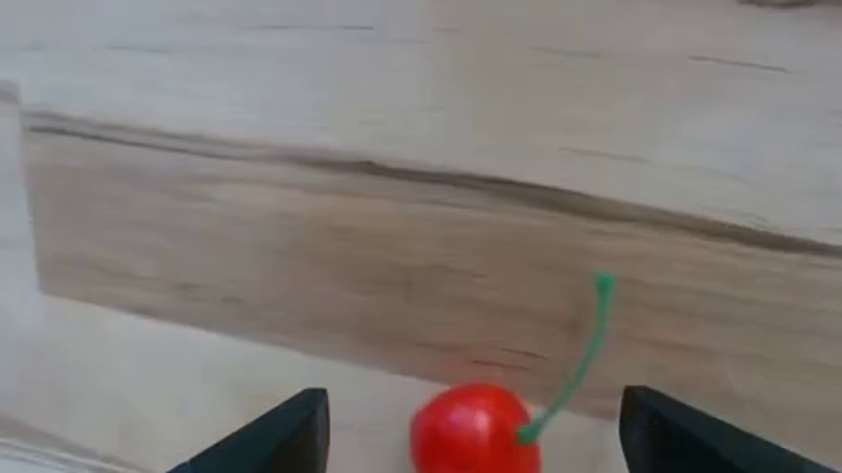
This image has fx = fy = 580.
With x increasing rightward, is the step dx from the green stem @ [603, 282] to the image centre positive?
No
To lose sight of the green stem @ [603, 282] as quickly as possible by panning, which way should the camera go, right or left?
Left
